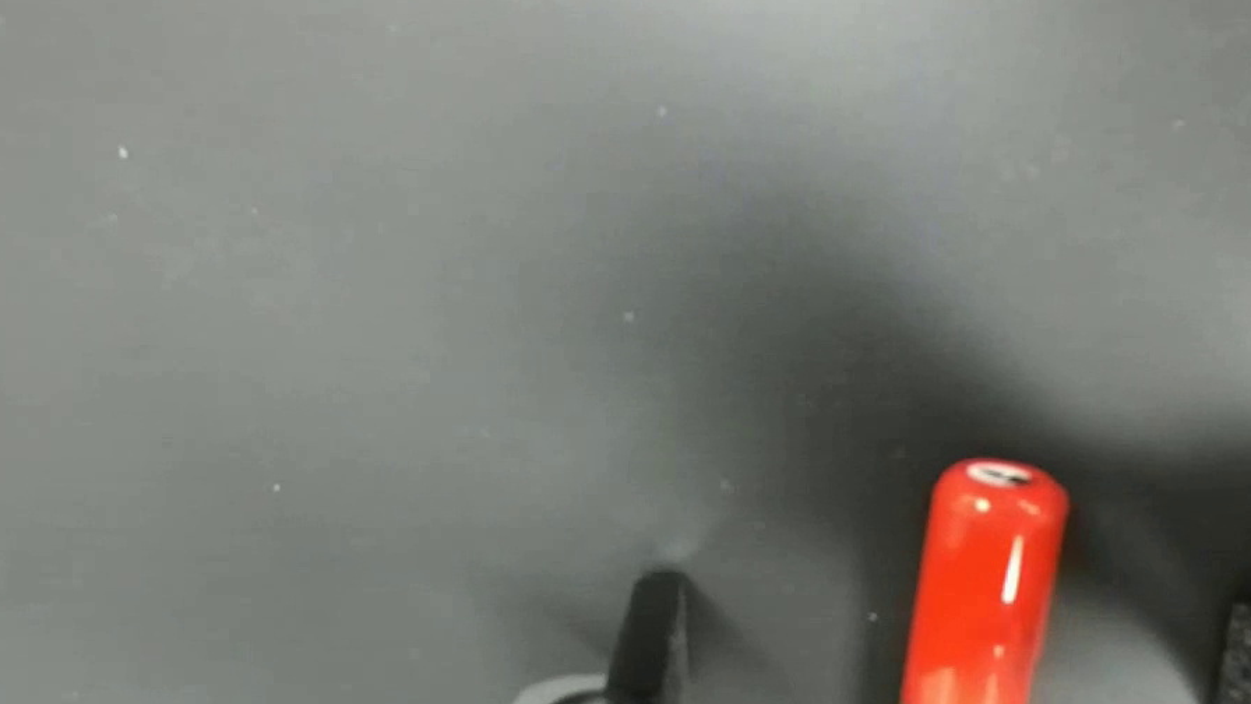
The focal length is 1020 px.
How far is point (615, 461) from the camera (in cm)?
15.6
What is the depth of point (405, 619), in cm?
16.8
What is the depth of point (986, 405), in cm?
14.8
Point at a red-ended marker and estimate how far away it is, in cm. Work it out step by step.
Position in the image: (997, 517)
Endpoints: (907, 648), (1032, 672)
Size in the image = sqrt((1032 - 907)**2 + (672 - 648)**2) = 127 px
Real size ~ 1.8 cm
Depth = focal length * real size / size in the image = 1020 * 1.8 / 127 = 14.5 cm
